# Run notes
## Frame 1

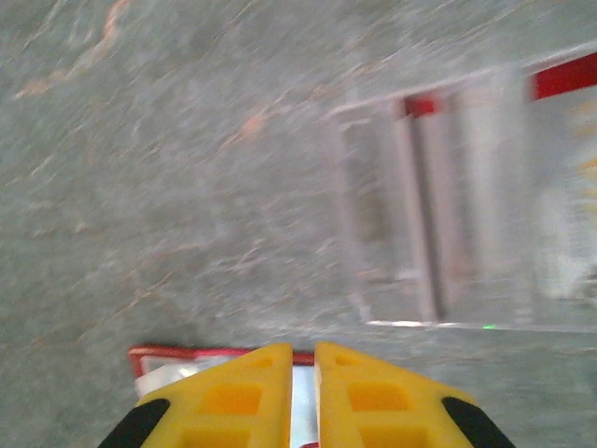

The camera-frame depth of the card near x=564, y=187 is fourteen centimetres.
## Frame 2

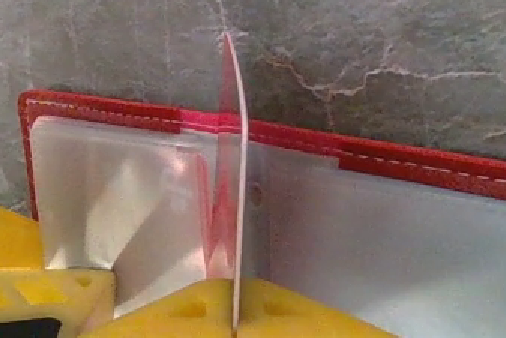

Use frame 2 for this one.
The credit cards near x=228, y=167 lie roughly four centimetres from the fingertips.
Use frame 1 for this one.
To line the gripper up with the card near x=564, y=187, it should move ten centimetres right and two centimetres up.
